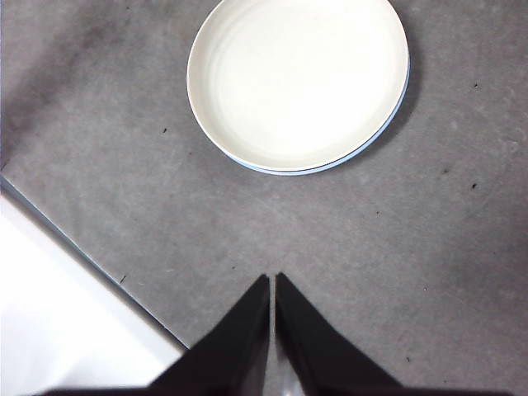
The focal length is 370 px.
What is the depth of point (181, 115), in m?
0.398
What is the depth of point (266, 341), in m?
0.110
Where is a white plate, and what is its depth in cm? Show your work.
Location: (298, 82)
Opposite edges: (187, 87), (405, 87)
Apparent size = 405 − 187 = 218 px
Actual size ≈ 20.2 cm
Distance = focal length × actual size / apparent size = 370 × 20.2 / 218 = 34.3 cm
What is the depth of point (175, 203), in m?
0.372
